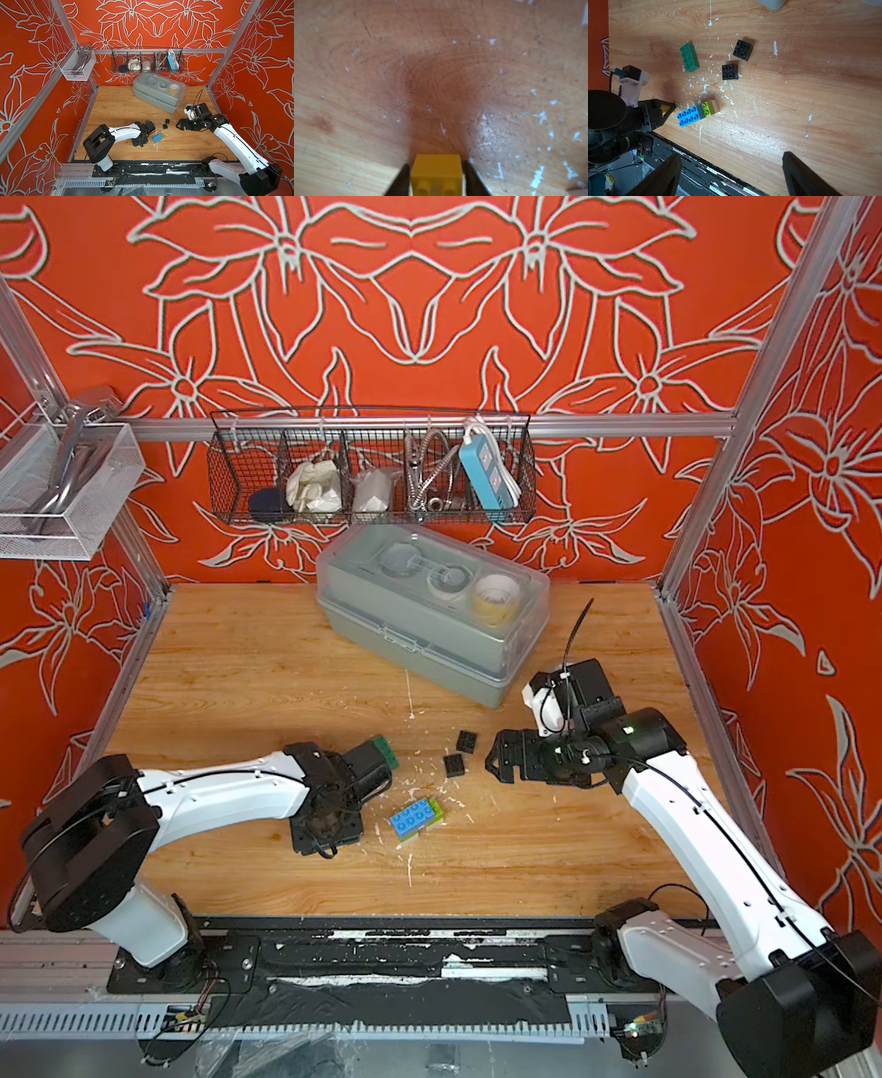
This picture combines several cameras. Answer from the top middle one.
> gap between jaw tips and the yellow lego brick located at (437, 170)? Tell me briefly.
Close to 2 cm.
